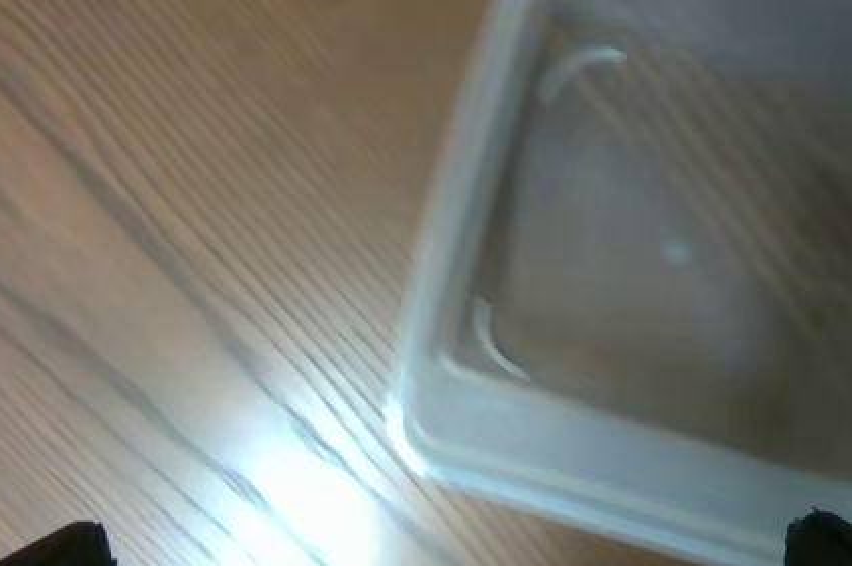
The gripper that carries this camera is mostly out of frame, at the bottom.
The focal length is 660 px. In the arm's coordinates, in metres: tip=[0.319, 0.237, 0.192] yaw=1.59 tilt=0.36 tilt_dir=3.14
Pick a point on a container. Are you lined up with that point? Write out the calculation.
Container: pixel (759, 296)
Going straight down, the gripper lands at: (463, 347)
Gap right in the picture ≈ 0.131 m
Gap up in the picture ≈ 0.024 m
Picture right, in the arm's axes = (cos(yaw), sin(yaw)) = (cos(1.59), sin(1.59)) = (-0.019, 1.000)
Picture up, in the arm's axes = (-sin(yaw), cos(yaw)) = (-1.000, -0.019)
Move = gap right * picture right + gap up * picture up = 0.131 * (-0.019, 1.000) + 0.024 * (-1.000, -0.019) = (-0.026, 0.131) m
Goal = tip + move = (0.319, 0.237) + (-0.026, 0.131) = (0.293, 0.368) m
Distance to move = sqrt((-0.026)^2 + 0.131^2) = 0.134 m
Lined up (within 0.02 m)? 0.134 >= 0.02, so no
